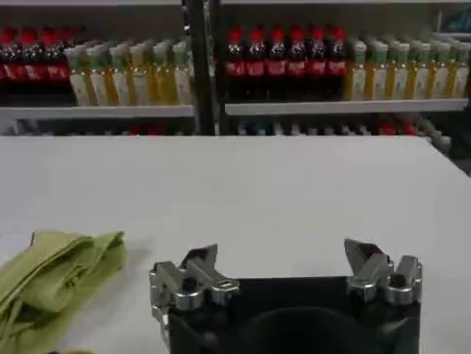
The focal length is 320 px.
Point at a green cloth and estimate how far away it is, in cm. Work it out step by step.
Pixel: (20, 309)
Opposite edges: (11, 261), (69, 319)
Span in pixels = sqrt((69 - 11)^2 + (319 - 261)^2) = 82 px
Real span ≈ 6.8 cm
Depth = focal length * real span / span in pixels = 320 * 6.8 / 82 = 26.5 cm
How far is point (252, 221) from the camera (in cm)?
40.0
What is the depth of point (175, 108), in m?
1.12
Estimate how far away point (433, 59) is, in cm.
111.6
